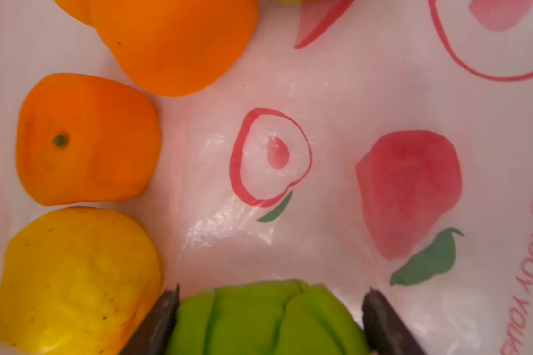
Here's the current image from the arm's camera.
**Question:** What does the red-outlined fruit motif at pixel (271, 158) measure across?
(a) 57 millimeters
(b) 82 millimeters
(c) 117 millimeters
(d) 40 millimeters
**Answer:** (d) 40 millimeters

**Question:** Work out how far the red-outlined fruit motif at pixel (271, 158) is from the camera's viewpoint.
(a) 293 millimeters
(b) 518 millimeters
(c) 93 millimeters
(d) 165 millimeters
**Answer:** (d) 165 millimeters

